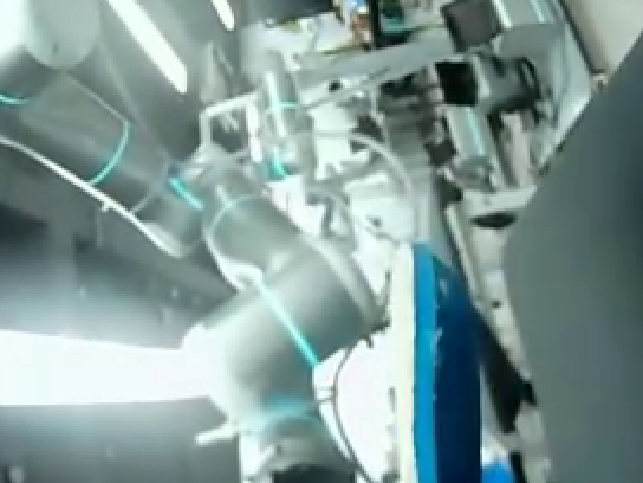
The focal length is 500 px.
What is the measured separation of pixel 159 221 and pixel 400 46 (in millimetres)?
1643

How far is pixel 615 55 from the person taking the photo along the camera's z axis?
1.357 m

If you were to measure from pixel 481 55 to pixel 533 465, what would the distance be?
5.799ft

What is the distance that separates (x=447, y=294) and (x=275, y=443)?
0.321m

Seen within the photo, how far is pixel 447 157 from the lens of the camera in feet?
10.593

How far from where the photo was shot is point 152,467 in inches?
128.47

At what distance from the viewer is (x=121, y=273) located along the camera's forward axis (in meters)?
3.559

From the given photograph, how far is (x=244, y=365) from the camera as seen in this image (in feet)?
1.334

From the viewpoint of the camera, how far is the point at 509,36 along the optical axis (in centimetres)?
163.4

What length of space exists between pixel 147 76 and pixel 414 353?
16.389 feet

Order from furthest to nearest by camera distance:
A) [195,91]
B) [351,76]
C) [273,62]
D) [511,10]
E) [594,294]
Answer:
[195,91] → [351,76] → [273,62] → [511,10] → [594,294]

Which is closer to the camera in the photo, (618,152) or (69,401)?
(618,152)

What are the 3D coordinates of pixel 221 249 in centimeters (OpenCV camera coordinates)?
(-11.4, 0.6, 56.2)

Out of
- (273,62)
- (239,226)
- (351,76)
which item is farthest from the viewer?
(351,76)

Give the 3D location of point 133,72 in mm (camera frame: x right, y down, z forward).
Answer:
(-1803, -1605, 4263)

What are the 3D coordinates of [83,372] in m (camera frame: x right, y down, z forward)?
(-1.136, 0.534, 2.094)

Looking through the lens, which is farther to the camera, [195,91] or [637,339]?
[195,91]

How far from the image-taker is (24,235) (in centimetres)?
263.7

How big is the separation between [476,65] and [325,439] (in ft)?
6.852

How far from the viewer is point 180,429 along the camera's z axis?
12.326 feet

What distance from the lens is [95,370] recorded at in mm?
2192

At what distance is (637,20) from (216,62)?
5.042m

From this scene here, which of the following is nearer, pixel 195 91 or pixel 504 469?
pixel 504 469
